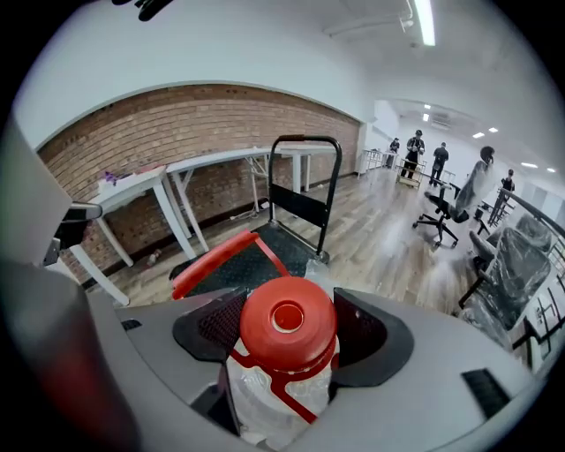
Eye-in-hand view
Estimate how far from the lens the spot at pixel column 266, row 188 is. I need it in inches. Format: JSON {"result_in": 67.2}
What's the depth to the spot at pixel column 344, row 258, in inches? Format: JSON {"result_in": 39.6}
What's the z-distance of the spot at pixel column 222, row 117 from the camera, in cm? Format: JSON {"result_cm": 99.4}
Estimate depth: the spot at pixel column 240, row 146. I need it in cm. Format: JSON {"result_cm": 125.8}
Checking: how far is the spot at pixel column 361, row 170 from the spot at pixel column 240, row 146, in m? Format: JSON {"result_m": 3.128}
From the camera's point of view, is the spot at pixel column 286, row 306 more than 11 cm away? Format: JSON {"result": false}
